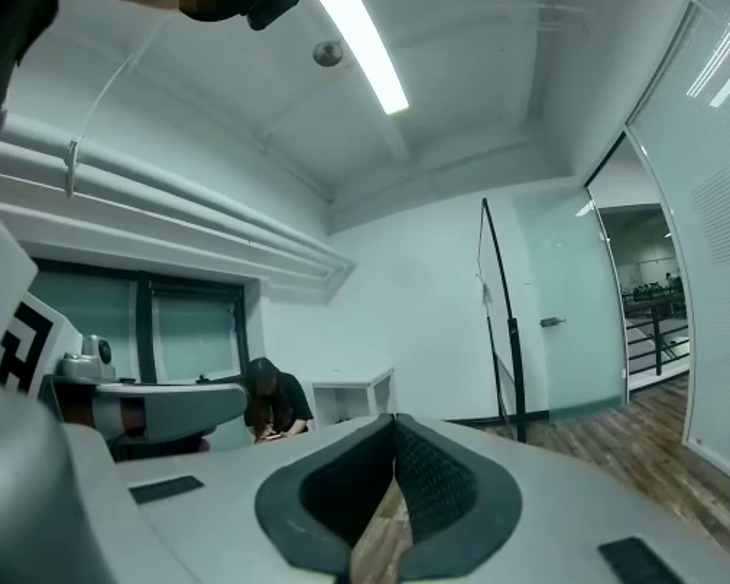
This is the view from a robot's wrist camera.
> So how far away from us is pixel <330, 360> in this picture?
roughly 2.711 meters
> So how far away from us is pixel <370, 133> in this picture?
roughly 2.287 meters
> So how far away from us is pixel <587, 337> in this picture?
roughly 1.446 meters
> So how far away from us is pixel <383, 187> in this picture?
roughly 2.739 meters
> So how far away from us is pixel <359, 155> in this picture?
roughly 2.607 meters
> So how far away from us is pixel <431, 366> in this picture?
roughly 2.186 meters
